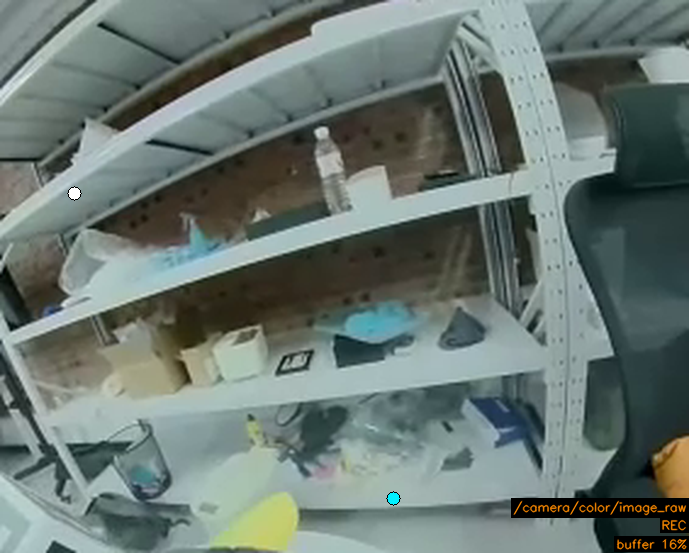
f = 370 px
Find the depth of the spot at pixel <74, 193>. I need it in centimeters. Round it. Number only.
107
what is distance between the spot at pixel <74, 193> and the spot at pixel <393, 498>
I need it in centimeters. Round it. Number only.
147
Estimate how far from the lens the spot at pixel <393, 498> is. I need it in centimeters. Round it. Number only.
102
